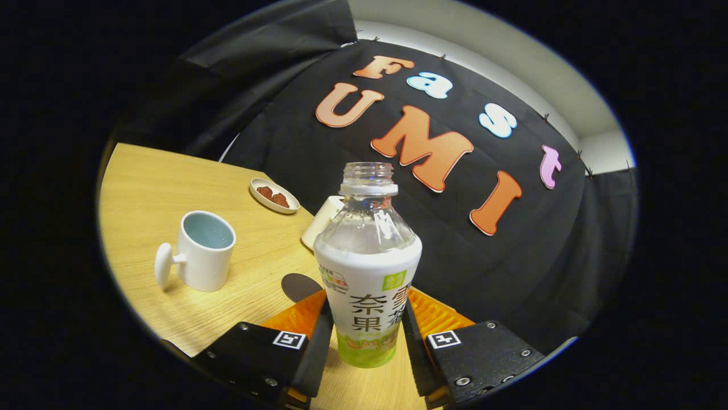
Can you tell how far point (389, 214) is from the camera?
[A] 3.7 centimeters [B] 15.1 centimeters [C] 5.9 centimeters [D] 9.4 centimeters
D

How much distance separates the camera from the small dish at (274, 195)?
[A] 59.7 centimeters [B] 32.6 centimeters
A

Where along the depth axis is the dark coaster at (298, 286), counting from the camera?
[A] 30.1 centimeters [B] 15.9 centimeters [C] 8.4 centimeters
A

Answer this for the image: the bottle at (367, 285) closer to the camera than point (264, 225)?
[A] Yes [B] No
A

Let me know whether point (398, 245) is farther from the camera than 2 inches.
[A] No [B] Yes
B

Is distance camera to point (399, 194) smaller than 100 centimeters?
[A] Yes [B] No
A

